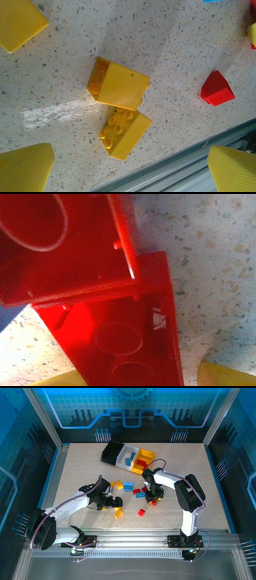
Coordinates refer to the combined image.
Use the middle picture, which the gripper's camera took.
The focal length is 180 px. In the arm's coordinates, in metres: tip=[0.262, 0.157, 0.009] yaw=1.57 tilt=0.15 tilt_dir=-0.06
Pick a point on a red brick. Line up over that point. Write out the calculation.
Red brick: at (124, 344)
Spot straight below the gripper: (151, 370)
Offset right in the picture ~ -0.008 m
Offset up in the picture ~ 0.044 m
Picture right, in the arm's axes = (cos(yaw), sin(yaw)) = (cos(1.57), sin(1.57)) = (0.001, 1.000)
Picture up, in the arm's axes = (-sin(yaw), cos(yaw)) = (-1.000, 0.001)
Move = offset right * picture right + offset up * picture up = -0.008 * (0.001, 1.000) + 0.044 * (-1.000, 0.001) = (-0.044, -0.008) m
New position = tip + move = (0.262, 0.157) + (-0.044, -0.008) = (0.218, 0.149) m
Length of the move = sqrt((-0.044)**2 + (-0.008)**2) = 0.045 m
Already lined up (within 0.02 m)? 0.045 >= 0.02, so no
